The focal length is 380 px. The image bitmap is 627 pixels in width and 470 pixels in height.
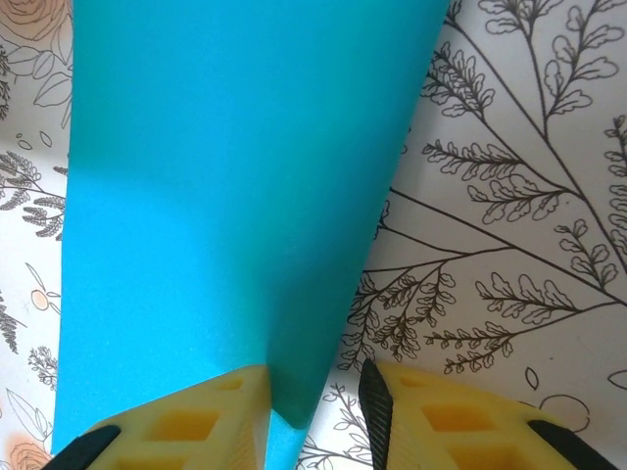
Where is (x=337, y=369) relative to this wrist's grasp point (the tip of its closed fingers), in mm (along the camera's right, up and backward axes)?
(4, 2, -3)

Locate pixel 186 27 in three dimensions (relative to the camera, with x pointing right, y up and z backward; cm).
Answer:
(-3.0, 4.7, -8.7)

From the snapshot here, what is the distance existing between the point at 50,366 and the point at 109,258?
63 millimetres

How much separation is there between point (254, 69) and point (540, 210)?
6.5 cm

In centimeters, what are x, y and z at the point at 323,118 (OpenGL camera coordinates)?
(0.2, 2.4, -7.9)

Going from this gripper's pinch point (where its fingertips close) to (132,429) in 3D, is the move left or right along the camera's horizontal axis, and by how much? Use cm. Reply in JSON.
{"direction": "left", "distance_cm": 3.1}

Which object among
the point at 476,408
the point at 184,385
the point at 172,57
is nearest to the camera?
the point at 476,408

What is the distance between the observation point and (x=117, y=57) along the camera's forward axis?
0.318ft

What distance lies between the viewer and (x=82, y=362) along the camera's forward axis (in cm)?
13.2

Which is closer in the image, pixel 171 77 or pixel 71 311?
pixel 171 77

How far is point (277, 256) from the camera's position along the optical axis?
0.293 feet

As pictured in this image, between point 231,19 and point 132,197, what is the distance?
0.054m

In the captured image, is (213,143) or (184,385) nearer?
(213,143)

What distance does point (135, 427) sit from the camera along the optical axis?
6.2 cm

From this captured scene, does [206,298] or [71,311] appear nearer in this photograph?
[206,298]

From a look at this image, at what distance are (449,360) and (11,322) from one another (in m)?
0.158

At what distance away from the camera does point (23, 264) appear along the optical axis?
0.134 metres

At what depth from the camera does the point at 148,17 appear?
0.091m

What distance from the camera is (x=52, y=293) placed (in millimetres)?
131

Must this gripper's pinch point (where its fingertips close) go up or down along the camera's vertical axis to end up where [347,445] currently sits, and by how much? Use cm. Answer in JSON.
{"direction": "down", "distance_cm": 2.0}

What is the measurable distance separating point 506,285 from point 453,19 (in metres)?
0.052

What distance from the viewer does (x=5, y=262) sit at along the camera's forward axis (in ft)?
0.451

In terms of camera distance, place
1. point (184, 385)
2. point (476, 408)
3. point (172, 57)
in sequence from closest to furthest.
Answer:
point (476, 408), point (172, 57), point (184, 385)

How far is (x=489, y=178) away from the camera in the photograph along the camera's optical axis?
7.3cm

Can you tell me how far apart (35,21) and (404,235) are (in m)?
0.117

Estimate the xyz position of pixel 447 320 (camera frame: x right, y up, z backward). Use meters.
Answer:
(0.028, -0.019, -0.083)

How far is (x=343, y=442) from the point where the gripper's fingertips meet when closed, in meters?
0.021
